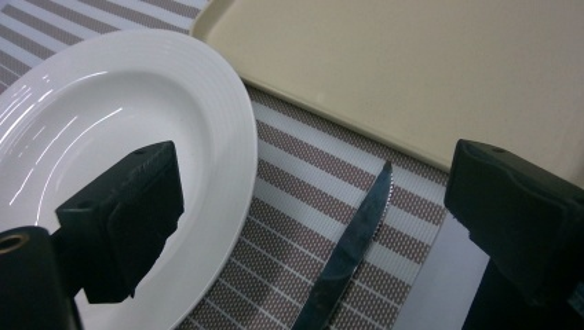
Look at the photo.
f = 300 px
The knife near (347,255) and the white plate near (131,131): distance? Approximately 16.8 centimetres
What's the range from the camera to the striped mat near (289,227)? Approximately 17.0 centimetres
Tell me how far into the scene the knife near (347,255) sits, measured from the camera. Approximately 15.7 centimetres
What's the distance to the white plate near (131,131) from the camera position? Approximately 21.0 centimetres
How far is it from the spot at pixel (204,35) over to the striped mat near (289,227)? Approximately 16.4 centimetres
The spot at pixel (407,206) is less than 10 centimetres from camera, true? No
